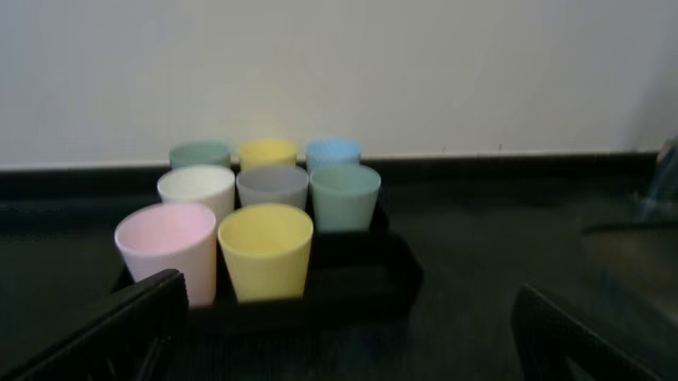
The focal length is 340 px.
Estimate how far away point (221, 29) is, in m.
0.419
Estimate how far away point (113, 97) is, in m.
0.432
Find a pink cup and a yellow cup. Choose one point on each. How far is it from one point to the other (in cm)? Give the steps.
Pink cup: at (165, 234), depth ≈ 29.7 cm
Yellow cup: at (267, 231), depth ≈ 31.5 cm
Gap in the image plane ≈ 8.5 cm
Depth gap = 31.5 − 29.7 = 1.8 cm
Total distance = √(gap in the image plane² + depth gap²) = √(8.5² + 1.8²) = 8.7 cm
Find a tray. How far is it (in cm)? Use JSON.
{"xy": [366, 274], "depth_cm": 35.7}
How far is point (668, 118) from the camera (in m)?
0.594
